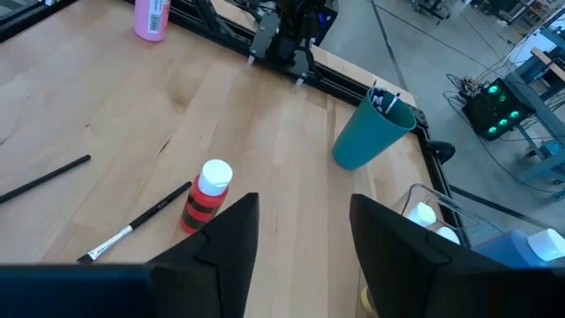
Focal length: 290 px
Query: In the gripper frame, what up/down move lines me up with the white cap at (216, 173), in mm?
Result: down: 47
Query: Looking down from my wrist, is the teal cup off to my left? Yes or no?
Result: no
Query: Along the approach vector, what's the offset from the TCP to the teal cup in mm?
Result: 303
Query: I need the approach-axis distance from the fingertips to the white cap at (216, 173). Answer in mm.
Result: 135
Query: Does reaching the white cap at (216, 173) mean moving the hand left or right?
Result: left
